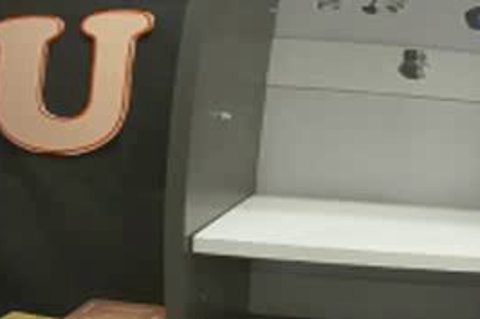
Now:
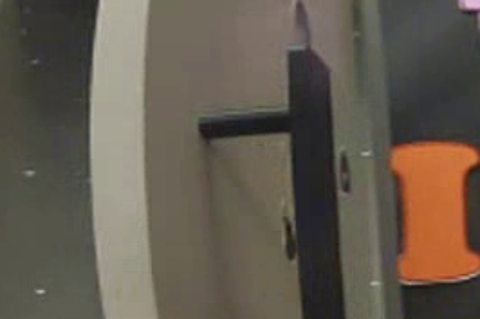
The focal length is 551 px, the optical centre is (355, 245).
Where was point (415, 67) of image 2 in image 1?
out of view
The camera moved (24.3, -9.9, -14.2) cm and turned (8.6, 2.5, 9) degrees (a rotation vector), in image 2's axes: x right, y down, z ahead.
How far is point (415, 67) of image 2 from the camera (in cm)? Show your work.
In image 1: out of view, so can't triangulate
Estimated depth ≈ 102.8 cm
